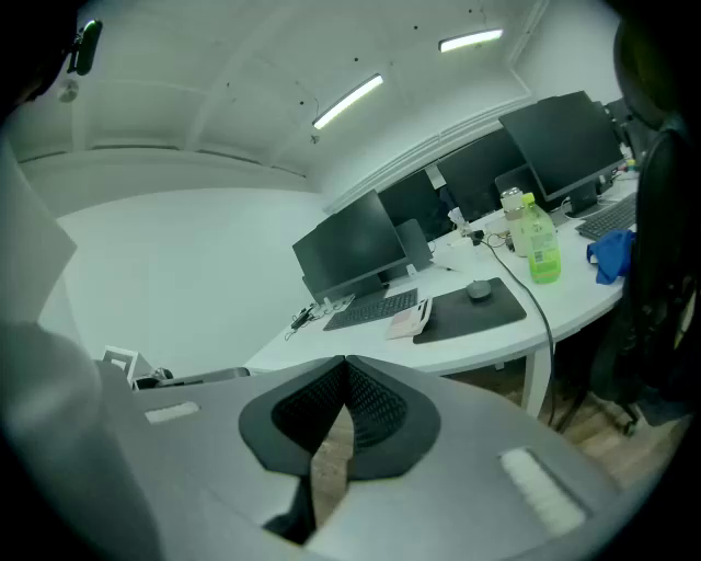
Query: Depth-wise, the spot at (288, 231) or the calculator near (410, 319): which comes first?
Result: The calculator near (410, 319) is the nearer one.
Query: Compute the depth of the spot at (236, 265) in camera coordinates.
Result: Depth: 161 centimetres.
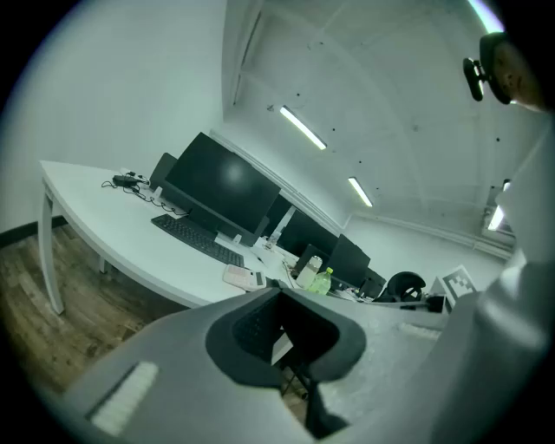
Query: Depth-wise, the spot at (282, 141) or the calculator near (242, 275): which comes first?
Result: The calculator near (242, 275) is the nearer one.
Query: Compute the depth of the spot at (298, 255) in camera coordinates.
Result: Depth: 117 centimetres.
